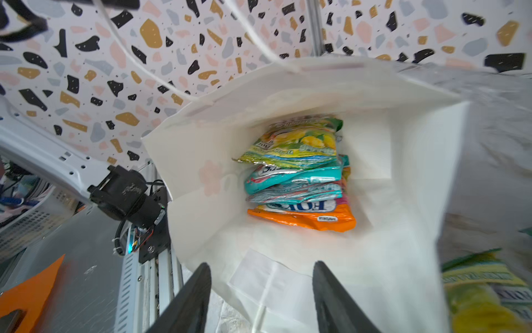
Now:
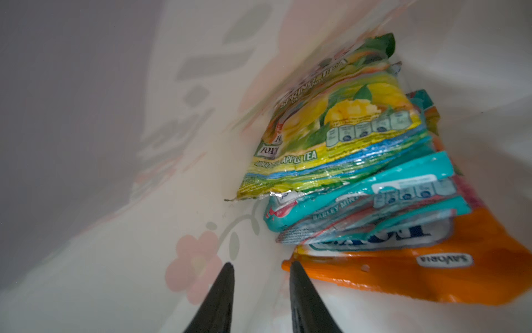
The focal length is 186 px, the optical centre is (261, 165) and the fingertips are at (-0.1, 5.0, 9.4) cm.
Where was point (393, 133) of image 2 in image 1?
[325, 154]
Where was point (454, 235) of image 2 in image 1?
[334, 210]
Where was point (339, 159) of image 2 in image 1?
[302, 157]
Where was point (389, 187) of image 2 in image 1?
[317, 179]
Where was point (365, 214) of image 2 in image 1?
[303, 192]
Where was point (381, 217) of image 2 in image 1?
[309, 194]
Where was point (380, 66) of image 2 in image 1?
[331, 130]
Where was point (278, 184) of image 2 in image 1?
[267, 160]
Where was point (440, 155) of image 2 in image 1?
[338, 167]
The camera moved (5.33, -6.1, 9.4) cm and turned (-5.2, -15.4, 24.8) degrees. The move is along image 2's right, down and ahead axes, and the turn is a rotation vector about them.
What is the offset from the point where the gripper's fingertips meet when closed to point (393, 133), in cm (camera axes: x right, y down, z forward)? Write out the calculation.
In image 1: (325, 154)
Lens distortion: small
With the camera's turn undone = (325, 154) rotated by (5.2, 15.4, -24.8) degrees = (371, 93)
Shift in y = 93 - 133 = -40 px
Pixels from centre = 93 - 165 = -72 px
Depth = (focal length * move down - pixels from centre * move ahead) / shift = (186 * (-6.1) - (-72) * 9.4) / (-40) = (-1134.6 - (-676.8)) / (-40) = -457.8 / (-40) = 11.4 cm
Right of the camera = (x - centre x) * depth / focal length = (393 - 261) * 11.4 / 186 = 8.1 cm
Down from the camera = (y - centre y) * depth / focal length = (133 - 165) * 11.4 / 186 = -2.0 cm
From the fingertips = (right, down, depth) - fingertips = (8.1, -2.0, 11.4) - (-0.1, 5.0, 9.4) = (8.2, -7.0, 2.0) cm
Would closing now pinch that exact spot? no
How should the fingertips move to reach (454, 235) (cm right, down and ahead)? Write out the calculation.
In image 1: (334, 210)
Lens distortion: small
With the camera's turn undone = (334, 210) rotated by (5.2, 15.4, -24.8) degrees = (409, 147)
Shift in y = 147 - 235 = -88 px
Pixels from centre = 147 - 165 = -18 px
Depth = (focal length * move down - pixels from centre * move ahead) / shift = (186 * (-6.1) - (-18) * 9.4) / (-88) = (-1134.6 - (-169.2)) / (-88) = -965.4 / (-88) = 11.0 cm
Right of the camera: about 11.4 cm
Down from the camera: about 3.9 cm
From the fingertips = (right, down, depth) - fingertips = (11.4, 3.9, 11.0) - (-0.1, 5.0, 9.4) = (11.5, -1.1, 1.6) cm
Would closing now pinch that exact spot? no
